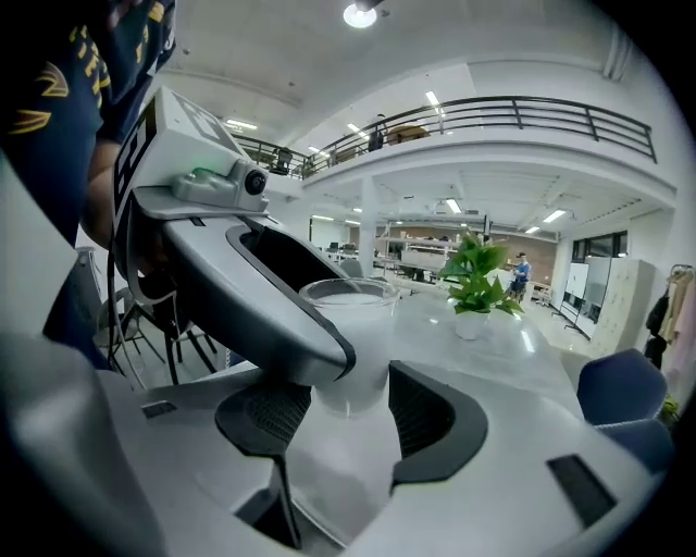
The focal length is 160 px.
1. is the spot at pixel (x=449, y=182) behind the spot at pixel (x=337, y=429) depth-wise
Yes
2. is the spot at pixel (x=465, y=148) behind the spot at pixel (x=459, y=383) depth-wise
Yes
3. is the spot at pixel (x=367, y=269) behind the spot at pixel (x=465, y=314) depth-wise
Yes
